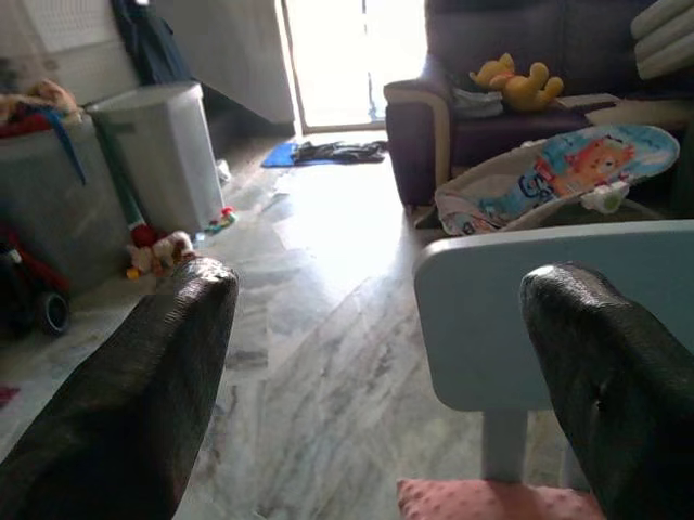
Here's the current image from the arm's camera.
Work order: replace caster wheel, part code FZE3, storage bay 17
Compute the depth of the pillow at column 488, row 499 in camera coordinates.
461 millimeters from the camera.
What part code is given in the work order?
FZE3
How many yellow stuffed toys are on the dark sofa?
One
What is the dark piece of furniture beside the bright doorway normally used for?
It is a sofa, normally used for sitting and relaxing.
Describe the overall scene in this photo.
The photo shows a lived-in room with a shiny, marble-patterned floor and bright light coming through a doorway. Large pale containers and small toys are on the left, while furniture and a colorful printed baby seat are on the right. Two dark gripper fingers reach in from the bottom of the view.
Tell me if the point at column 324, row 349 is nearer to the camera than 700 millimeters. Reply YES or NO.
NO.
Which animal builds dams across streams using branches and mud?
Beavers build dams across streams using branches and mud.
